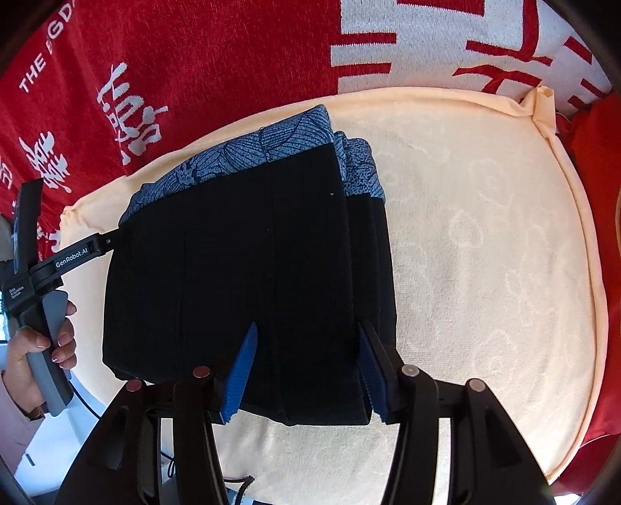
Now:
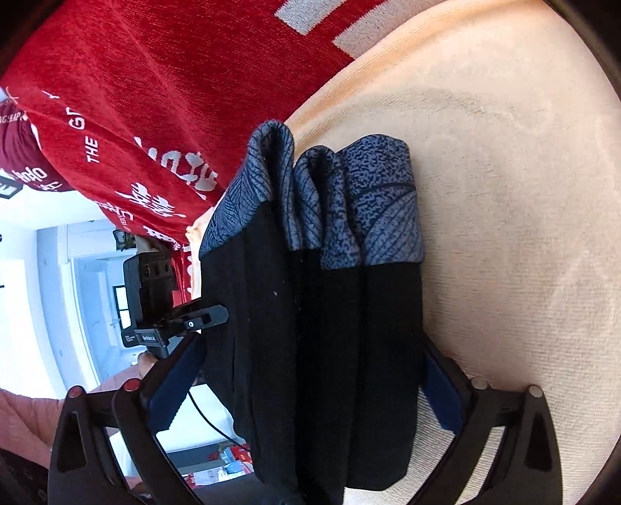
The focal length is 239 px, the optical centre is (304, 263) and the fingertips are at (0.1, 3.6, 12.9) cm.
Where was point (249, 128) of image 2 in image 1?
[228, 106]
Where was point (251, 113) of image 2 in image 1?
[244, 94]
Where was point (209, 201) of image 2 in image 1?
[125, 170]
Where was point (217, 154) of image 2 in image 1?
[184, 117]
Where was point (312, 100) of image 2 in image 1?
[292, 105]
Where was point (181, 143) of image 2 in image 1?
[153, 93]
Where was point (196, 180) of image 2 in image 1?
[135, 137]
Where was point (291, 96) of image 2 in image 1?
[279, 96]
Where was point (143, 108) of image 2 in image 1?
[160, 40]
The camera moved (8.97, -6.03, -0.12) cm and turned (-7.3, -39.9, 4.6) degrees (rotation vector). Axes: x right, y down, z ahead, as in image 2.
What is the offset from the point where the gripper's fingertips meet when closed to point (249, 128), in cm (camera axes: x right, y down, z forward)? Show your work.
Match in image 1: (228, 106)
Lens distortion: too large to triangulate
Estimated depth ≈ 17.0 cm
Right of the camera ≈ -4.5 cm
Down from the camera ≈ -11.1 cm
Offset = (right, down, depth) - fingertips = (-4.5, -11.1, 17.0) - (0.1, 3.6, 12.9) = (-4.6, -14.7, 4.1) cm
Is that point where the fingertips would close? no
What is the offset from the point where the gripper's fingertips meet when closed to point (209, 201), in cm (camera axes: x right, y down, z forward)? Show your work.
Match in image 1: (125, 170)
Lens distortion: too large to triangulate
Estimated depth ≈ 30.6 cm
Right of the camera ≈ -13.2 cm
Down from the camera ≈ -8.7 cm
Offset = (right, down, depth) - fingertips = (-13.2, -8.7, 30.6) - (0.1, 3.6, 12.9) = (-13.3, -12.3, 17.7) cm
Is that point where the fingertips would close? no
